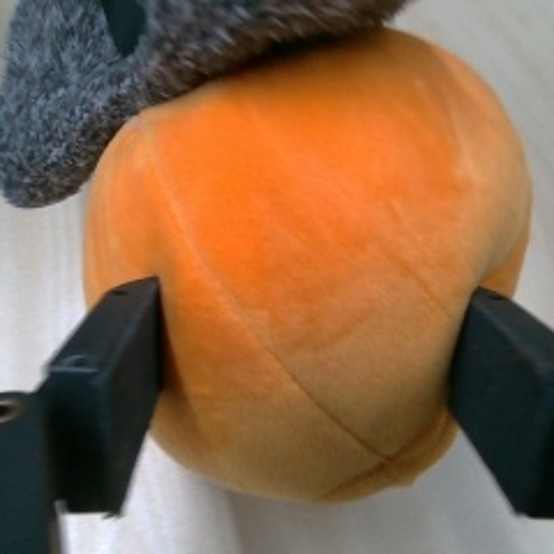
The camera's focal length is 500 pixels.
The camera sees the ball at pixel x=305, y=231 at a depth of 0.08 m.
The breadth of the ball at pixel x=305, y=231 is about 0.07 m.
